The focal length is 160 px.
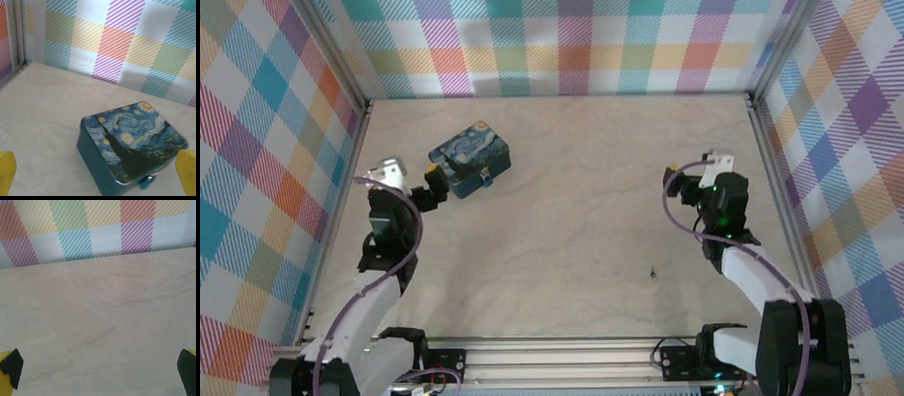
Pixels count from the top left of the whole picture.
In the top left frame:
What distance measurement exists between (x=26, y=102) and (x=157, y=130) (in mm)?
302

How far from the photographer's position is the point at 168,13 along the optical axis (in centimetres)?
41.8

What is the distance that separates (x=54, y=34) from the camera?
0.491m

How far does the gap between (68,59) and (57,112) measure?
0.721ft

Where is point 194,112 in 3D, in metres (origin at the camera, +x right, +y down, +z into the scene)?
(0.309, 0.047, 0.518)

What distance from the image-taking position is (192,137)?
0.428 meters

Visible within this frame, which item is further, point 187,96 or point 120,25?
point 187,96

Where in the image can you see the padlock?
(147, 182)

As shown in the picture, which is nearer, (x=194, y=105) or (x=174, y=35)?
(x=174, y=35)

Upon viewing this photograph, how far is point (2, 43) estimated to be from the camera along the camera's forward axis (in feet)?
1.473

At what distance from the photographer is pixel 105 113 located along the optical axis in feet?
1.014

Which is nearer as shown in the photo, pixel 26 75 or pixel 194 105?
pixel 26 75

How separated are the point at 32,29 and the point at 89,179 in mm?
456

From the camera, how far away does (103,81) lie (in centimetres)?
53.5

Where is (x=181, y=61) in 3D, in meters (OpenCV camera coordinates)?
(0.251, -0.108, 0.484)

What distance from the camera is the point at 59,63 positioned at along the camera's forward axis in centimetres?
54.3

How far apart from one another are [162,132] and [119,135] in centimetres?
9.1

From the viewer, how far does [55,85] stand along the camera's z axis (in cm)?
46.1
